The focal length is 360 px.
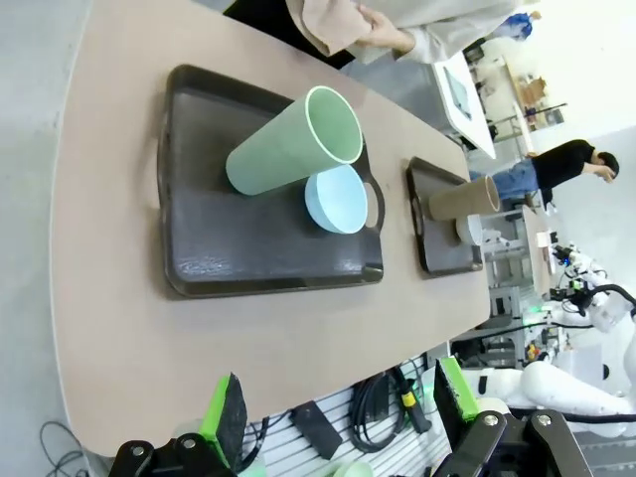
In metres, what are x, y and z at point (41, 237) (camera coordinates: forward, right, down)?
(0.894, -0.860, -0.021)

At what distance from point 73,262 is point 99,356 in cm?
9.4

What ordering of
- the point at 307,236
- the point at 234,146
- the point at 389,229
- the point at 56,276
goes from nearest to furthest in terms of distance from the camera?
the point at 56,276
the point at 234,146
the point at 307,236
the point at 389,229

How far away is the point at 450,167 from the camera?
103.1cm

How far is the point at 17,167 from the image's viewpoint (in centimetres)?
85.1

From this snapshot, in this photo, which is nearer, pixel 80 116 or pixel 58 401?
pixel 80 116

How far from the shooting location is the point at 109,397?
0.962ft

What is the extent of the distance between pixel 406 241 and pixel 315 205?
0.329 m

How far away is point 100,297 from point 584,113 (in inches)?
169.88

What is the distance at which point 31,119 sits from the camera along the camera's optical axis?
893 mm

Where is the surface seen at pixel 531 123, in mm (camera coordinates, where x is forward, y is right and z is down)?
(3383, 2384, -1336)

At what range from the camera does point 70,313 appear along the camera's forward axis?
28.2 cm

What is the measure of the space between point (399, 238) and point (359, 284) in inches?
8.09

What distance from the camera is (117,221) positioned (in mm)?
335

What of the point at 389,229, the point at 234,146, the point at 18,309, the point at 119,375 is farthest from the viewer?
the point at 18,309

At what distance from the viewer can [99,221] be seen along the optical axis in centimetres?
32.0

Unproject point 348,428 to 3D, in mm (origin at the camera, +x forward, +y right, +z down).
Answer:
(732, 69, 413)

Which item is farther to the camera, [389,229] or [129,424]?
[389,229]

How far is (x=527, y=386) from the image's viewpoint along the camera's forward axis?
795 millimetres

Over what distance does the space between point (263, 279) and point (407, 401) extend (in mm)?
620

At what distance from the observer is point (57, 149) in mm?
291

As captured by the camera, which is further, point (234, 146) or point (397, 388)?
point (397, 388)

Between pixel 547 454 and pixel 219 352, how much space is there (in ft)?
1.235
